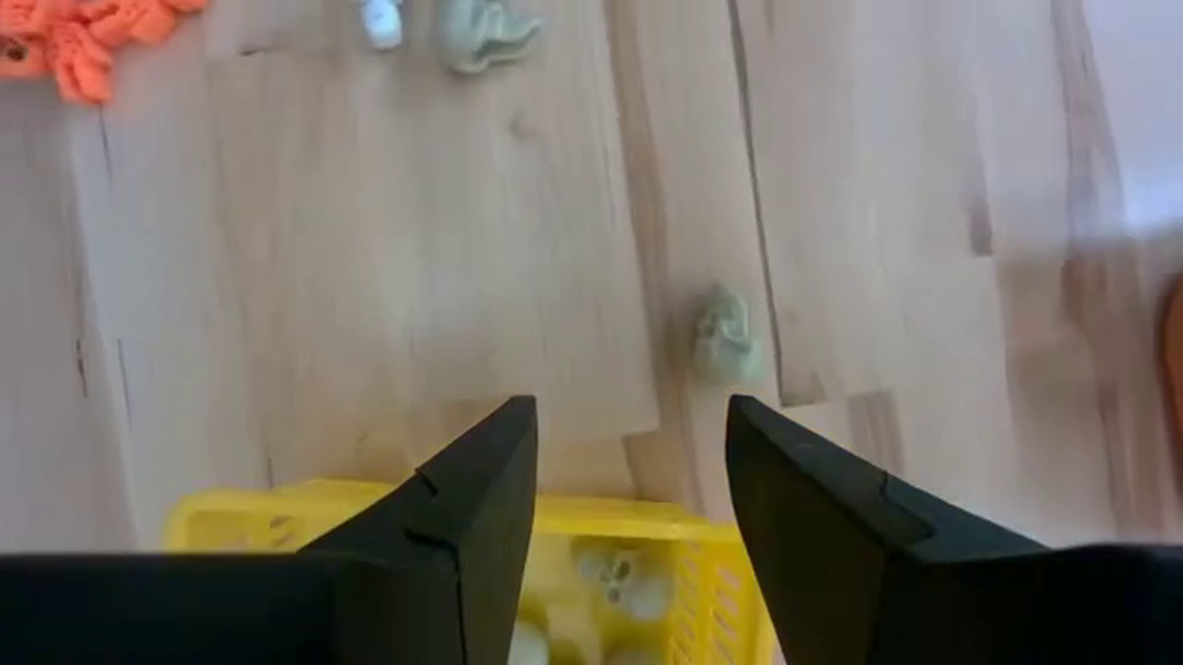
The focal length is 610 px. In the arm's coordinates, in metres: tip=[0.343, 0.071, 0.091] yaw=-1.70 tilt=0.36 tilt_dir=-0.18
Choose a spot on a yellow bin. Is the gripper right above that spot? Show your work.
Yellow bin: pixel (224, 519)
Where the gripper would land: (611, 383)
Error right in the picture: about -0.099 m
Error up in the picture: about -0.029 m
Picture right, in the arm's axes = (cos(yaw), sin(yaw)) = (cos(-1.70), sin(-1.70)) = (-0.129, -0.992)
Picture up, in the arm's axes = (-sin(yaw), cos(yaw)) = (0.992, -0.129)
Move = error right * picture right + error up * picture up = -0.099 * (-0.129, -0.992) + (-0.029) * (0.992, -0.129) = (-0.016, 0.102) m
Goal = tip + move = (0.343, 0.071) + (-0.016, 0.102) = (0.327, 0.173) m
Distance to move = sqrt((-0.016)^2 + 0.102^2) = 0.103 m
Lined up (within 0.02 m)? 0.103 >= 0.02, so no
